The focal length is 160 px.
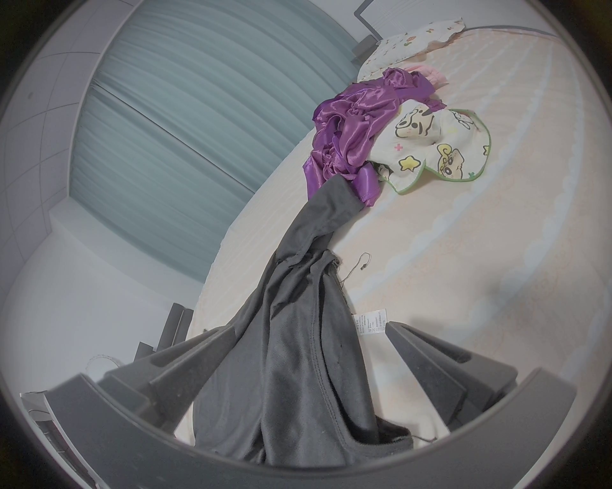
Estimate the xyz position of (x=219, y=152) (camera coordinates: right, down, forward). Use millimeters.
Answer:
(-770, -829, 1260)

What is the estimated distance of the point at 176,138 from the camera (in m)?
1.09

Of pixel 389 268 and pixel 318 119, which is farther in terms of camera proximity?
pixel 318 119

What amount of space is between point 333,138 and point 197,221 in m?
1.91

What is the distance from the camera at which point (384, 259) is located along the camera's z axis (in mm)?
151

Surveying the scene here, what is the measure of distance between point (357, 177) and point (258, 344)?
26.9 cm

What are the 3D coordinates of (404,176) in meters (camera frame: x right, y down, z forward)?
(0.110, -0.075, 0.158)

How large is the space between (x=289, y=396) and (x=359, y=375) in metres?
0.08

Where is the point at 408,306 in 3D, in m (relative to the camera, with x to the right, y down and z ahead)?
(0.080, 0.048, 0.111)

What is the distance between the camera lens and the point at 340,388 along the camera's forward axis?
4.09 inches

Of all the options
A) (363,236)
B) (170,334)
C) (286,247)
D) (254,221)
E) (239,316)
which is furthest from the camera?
(170,334)

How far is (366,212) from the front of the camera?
0.20 m

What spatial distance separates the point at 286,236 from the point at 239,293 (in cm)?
23.0

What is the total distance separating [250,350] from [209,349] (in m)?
0.19

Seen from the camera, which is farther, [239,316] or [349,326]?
[239,316]

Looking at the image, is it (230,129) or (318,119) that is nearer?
(318,119)

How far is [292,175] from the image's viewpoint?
0.60 meters

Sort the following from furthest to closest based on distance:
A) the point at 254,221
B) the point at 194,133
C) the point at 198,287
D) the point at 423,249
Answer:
1. the point at 198,287
2. the point at 194,133
3. the point at 254,221
4. the point at 423,249

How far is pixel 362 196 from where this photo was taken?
0.20m

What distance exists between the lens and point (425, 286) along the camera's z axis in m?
0.11

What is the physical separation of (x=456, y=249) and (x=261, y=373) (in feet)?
0.79

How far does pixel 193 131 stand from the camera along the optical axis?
1.09 meters

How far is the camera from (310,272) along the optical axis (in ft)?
0.66
